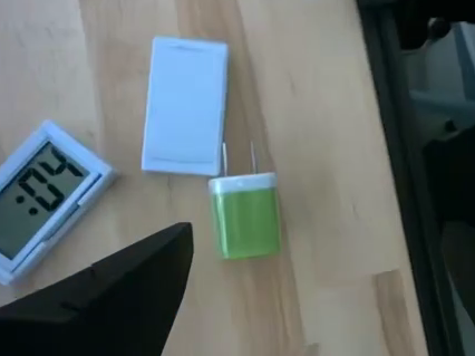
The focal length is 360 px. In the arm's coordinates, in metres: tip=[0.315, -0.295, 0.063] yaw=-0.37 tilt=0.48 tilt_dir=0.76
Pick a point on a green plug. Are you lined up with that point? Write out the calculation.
Green plug: pixel (245, 215)
Going straight down, the gripper lands at: (277, 222)
Offset right in the image ≈ -0.019 m
Offset up in the image ≈ 0.004 m
Image right, in the arm's axes = (cos(yaw), sin(yaw)) = (cos(-0.37), sin(-0.37)) = (0.932, -0.362)
Image up, in the arm's axes = (-sin(yaw), cos(yaw)) = (0.362, 0.932)
Move = offset right × image right + offset up × image up = -0.019 × (0.932, -0.362) + 0.004 × (0.362, 0.932) = (-0.016, 0.011) m
New position = tip + move = (0.315, -0.295) + (-0.016, 0.011) = (0.299, -0.284) m
Length of the move = √((-0.016)² + 0.011²) = 0.019 m
Lined up (within 0.02 m)? 0.019 < 0.02, so yes
